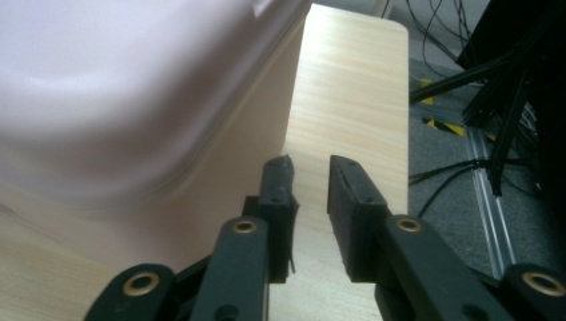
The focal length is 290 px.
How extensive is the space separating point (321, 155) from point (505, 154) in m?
1.064

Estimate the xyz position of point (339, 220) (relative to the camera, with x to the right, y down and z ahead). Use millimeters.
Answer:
(17, 18, 87)

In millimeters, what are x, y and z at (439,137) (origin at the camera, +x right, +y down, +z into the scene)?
(615, -92, 1130)

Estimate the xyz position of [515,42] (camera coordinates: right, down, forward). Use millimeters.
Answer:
(835, -424, 1029)

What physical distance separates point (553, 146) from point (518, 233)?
32.9 cm

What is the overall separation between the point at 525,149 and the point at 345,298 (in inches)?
49.31

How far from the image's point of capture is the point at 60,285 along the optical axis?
0.174 metres

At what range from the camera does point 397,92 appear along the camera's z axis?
0.310 meters

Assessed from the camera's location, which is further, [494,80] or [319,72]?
[494,80]

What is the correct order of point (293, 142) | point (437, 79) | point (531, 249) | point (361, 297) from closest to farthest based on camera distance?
point (361, 297)
point (293, 142)
point (531, 249)
point (437, 79)

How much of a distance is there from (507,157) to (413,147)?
1.165ft

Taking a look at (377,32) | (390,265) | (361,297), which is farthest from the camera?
(377,32)

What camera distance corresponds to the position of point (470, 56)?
1.158 meters

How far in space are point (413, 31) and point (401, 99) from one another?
5.104 feet

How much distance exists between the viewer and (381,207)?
7.5cm

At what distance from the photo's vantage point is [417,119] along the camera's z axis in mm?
1179

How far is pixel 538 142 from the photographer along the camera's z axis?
3.390 feet

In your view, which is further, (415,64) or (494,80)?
(415,64)

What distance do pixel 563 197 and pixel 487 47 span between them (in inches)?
23.10

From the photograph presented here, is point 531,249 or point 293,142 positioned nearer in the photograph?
point 293,142

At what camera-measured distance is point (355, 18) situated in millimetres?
406

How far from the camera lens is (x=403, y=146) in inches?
10.38

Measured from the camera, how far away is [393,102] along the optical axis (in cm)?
30.0
